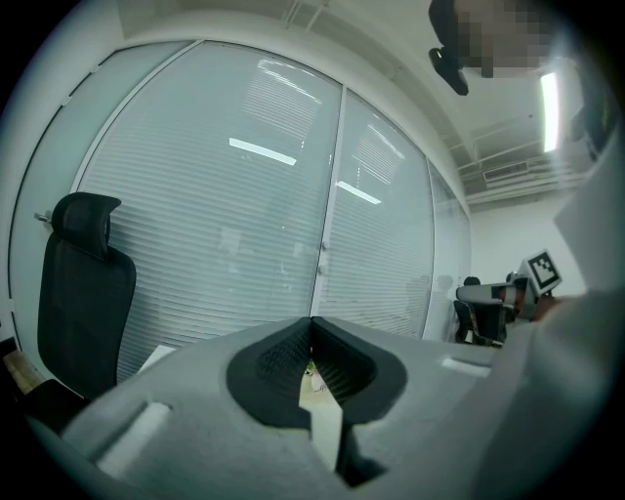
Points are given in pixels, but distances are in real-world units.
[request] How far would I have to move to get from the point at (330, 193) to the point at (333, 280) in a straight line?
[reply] approx. 36.9 cm
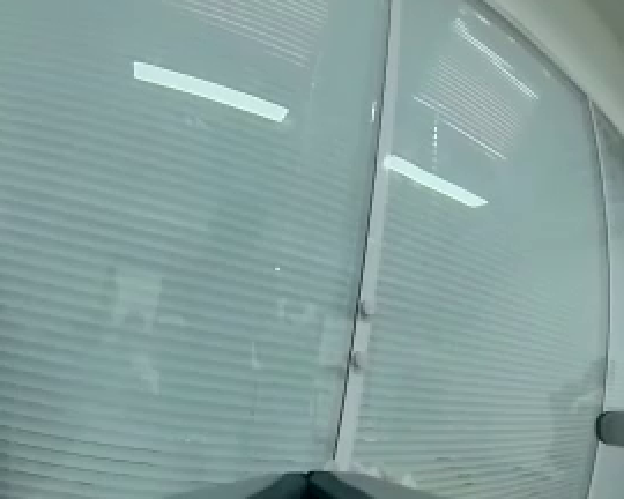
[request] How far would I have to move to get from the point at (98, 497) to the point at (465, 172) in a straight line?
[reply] approx. 100.6 cm
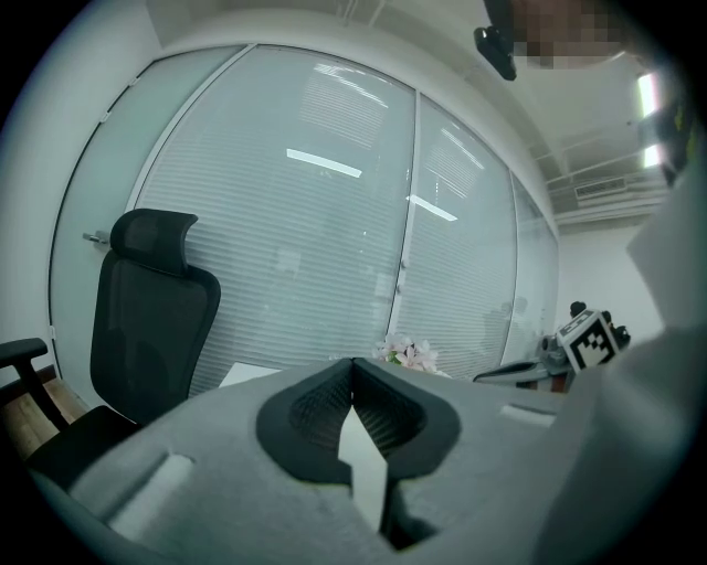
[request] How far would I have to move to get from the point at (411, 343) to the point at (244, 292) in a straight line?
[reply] approx. 50.8 cm
